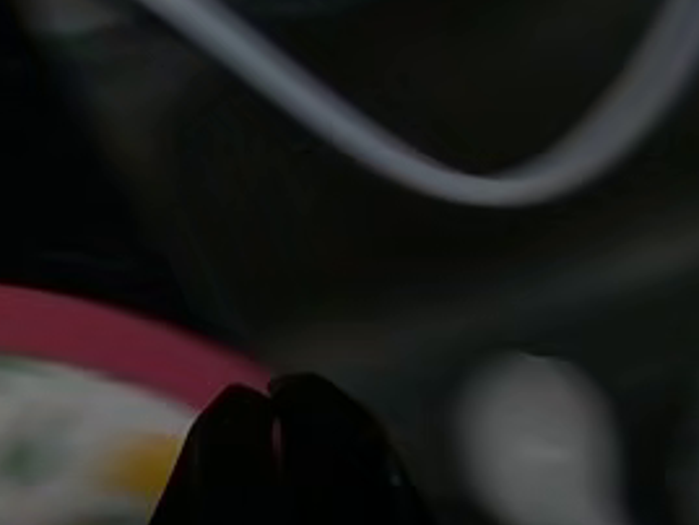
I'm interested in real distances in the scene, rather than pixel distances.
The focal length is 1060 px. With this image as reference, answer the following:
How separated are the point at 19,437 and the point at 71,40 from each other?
186 mm

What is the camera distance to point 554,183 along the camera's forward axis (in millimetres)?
413

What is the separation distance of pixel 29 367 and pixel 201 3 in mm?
186

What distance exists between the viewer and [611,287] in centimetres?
51.5

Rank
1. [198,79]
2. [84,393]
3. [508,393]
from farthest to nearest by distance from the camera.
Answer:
1. [508,393]
2. [198,79]
3. [84,393]

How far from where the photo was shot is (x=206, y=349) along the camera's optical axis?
7.05 inches

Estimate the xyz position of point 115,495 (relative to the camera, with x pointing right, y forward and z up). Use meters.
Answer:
(-0.037, 0.164, -0.037)

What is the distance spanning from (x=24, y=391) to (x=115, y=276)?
59 millimetres

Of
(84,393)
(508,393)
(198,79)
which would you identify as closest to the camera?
(84,393)

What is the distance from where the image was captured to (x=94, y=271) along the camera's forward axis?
8.94 inches

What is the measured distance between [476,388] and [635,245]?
0.130 m

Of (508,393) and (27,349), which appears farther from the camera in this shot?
(508,393)

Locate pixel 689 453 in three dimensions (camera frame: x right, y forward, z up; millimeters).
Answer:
(131, 436, -75)

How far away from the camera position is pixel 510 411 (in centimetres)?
43.9

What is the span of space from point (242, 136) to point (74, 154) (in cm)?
9.9

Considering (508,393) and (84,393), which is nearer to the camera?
(84,393)

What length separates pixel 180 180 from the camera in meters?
0.324

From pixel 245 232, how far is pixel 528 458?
154mm

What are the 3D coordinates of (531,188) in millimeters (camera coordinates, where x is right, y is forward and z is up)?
(66, 409, 28)

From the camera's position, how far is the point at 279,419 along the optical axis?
0.094 meters

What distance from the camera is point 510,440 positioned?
0.437 meters

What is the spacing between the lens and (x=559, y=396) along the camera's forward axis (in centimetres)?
45.0
